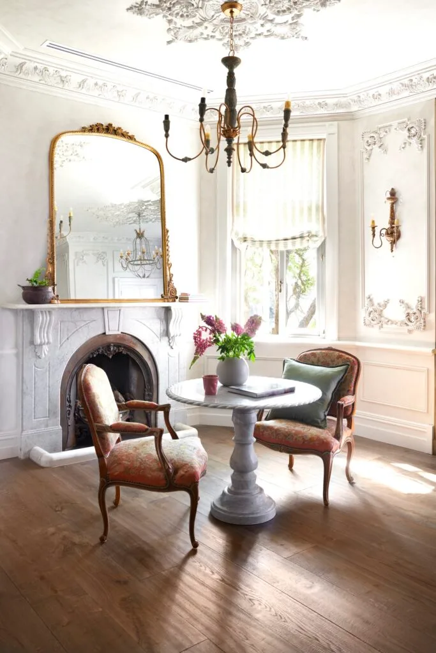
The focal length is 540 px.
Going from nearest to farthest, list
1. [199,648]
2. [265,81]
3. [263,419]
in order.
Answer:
[199,648] → [263,419] → [265,81]

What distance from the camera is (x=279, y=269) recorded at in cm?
533

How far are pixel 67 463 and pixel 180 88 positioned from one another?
132 inches

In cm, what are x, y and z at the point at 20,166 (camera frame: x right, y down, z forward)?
(-155, -126, 424)

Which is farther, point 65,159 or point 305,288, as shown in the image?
point 305,288

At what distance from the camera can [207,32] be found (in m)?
3.69

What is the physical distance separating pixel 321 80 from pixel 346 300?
196 centimetres

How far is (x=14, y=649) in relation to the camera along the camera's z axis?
201 centimetres

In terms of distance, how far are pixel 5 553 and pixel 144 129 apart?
371cm

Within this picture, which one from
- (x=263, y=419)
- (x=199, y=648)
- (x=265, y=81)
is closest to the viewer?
(x=199, y=648)

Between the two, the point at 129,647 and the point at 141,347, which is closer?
the point at 129,647

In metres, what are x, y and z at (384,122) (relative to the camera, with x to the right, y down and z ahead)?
(1.49, -1.83, 4.82)

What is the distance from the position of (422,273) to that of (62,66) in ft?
11.1

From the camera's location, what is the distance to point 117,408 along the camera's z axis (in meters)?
3.24

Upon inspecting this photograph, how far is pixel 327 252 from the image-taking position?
513 centimetres

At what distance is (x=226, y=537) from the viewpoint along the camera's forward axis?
2.93 meters

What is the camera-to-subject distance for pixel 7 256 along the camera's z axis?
4191 millimetres

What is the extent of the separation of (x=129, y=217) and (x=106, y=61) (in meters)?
1.25

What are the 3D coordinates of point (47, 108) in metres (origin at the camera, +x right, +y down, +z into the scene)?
(-1.38, -1.77, 4.38)

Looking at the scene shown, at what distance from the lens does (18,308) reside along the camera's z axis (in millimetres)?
4117

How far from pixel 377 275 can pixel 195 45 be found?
247 centimetres

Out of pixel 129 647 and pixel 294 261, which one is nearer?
pixel 129 647

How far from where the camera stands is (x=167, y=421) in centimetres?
326
